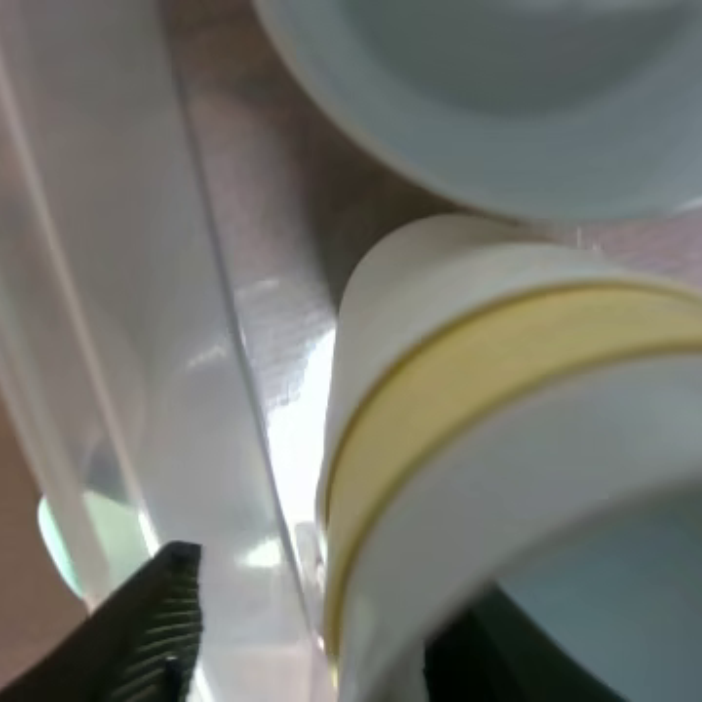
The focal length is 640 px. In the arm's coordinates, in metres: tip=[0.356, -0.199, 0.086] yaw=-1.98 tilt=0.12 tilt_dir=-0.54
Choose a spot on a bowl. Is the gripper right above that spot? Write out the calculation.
Bowl: pixel (570, 98)
Going straight down, the gripper lands at: (289, 358)
Gap right in the picture ≈ 0.069 m
Gap up in the picture ≈ 0.072 m
Picture right, in the arm's axes = (cos(yaw), sin(yaw)) = (cos(-1.98), sin(-1.98)) = (-0.398, -0.917)
Picture up, in the arm's axes = (-sin(yaw), cos(yaw)) = (0.917, -0.398)
Move = gap right × picture right + gap up × picture up = 0.069 × (-0.398, -0.917) + 0.072 × (0.917, -0.398) = (0.039, -0.092) m
Goal = tip + move = (0.356, -0.199) + (0.039, -0.092) = (0.395, -0.291) m
Length of the move = √(0.039² + (-0.092)²) = 0.100 m
Lined up (within 0.02 m)? 0.100 ≥ 0.02, so no
